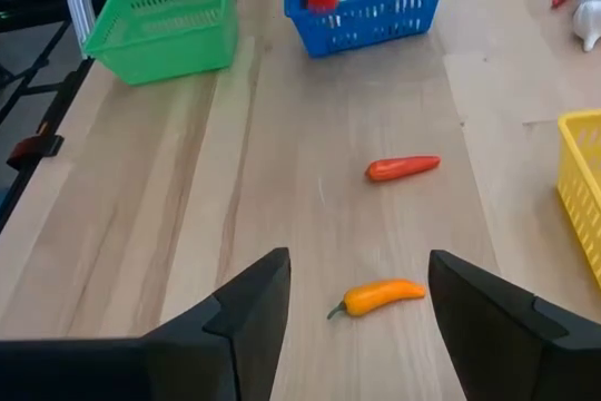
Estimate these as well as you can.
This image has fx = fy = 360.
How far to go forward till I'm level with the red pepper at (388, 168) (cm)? Around 17.1 centimeters
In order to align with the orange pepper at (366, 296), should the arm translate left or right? Right
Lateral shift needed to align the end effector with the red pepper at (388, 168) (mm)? Right by 36 millimeters
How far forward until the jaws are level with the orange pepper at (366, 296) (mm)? Around 93 millimeters
